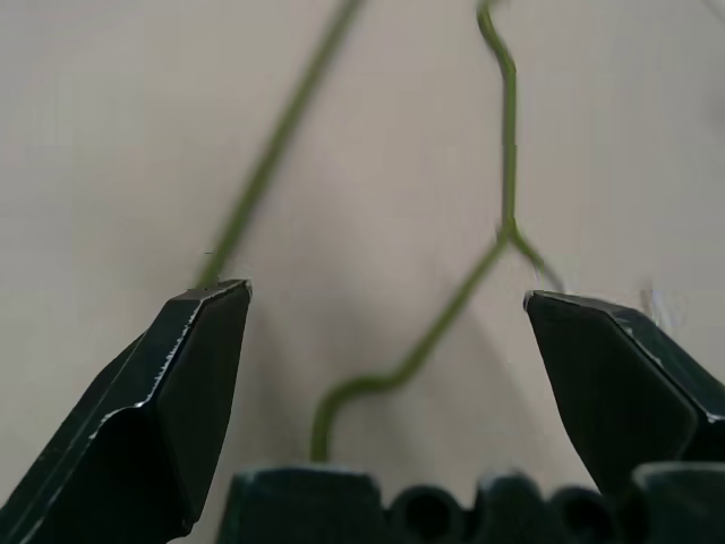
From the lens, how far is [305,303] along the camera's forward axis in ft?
0.40

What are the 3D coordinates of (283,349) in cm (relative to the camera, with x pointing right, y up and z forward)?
(-1.9, -2.1, 11.6)

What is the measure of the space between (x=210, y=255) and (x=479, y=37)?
0.14 meters

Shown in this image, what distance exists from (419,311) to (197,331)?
81mm

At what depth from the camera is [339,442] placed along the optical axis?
0.380 feet

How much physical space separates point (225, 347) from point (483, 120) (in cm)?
13.0

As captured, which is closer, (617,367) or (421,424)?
(617,367)

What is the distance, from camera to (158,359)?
62mm

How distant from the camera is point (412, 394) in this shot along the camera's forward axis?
0.13m

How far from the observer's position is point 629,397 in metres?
0.07

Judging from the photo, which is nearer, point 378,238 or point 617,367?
point 617,367

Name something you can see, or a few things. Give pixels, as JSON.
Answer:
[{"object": "thin stiff wire hanger", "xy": [459, 299]}]

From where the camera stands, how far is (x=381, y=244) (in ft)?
0.45

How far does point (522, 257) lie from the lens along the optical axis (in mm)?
160

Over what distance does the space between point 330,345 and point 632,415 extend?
0.07 meters

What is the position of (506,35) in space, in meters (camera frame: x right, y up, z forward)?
(0.061, 0.097, 0.185)

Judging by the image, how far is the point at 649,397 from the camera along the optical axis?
6.3 cm
